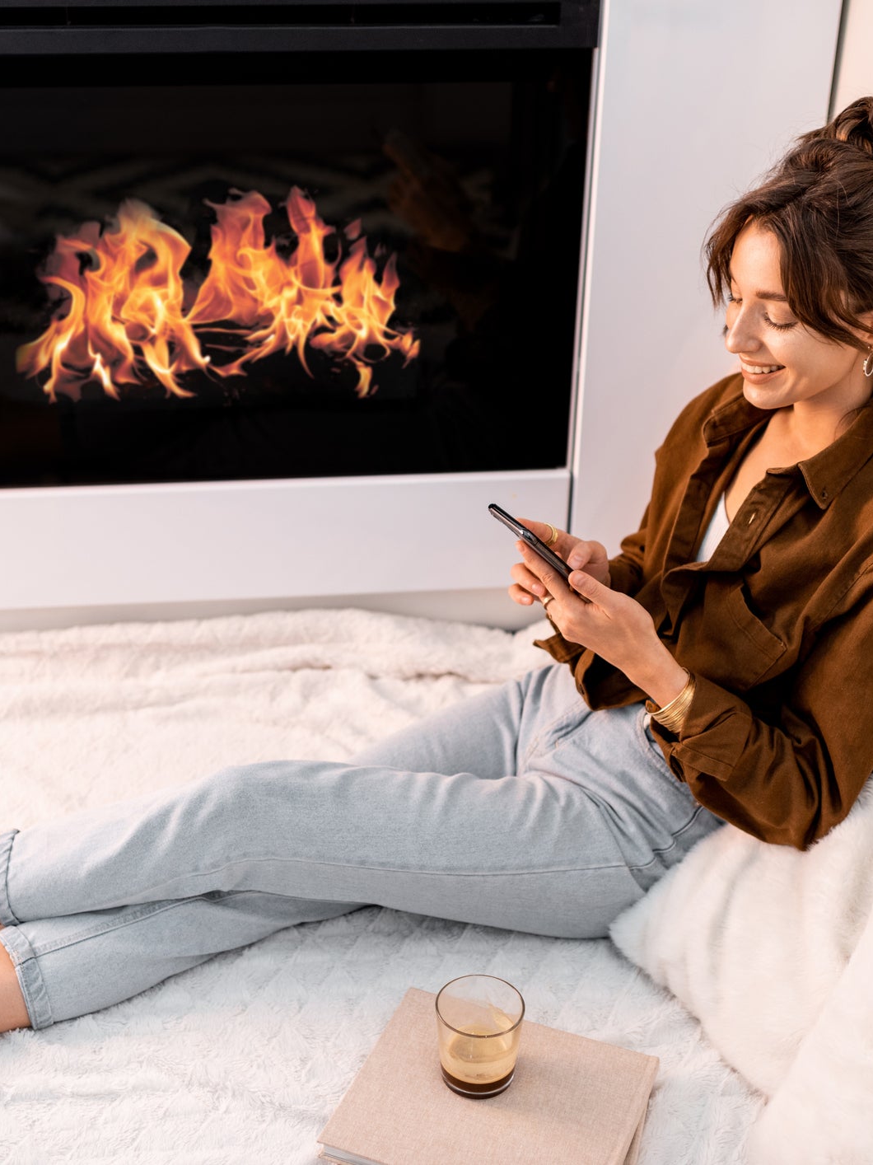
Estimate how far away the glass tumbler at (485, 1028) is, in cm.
116.7
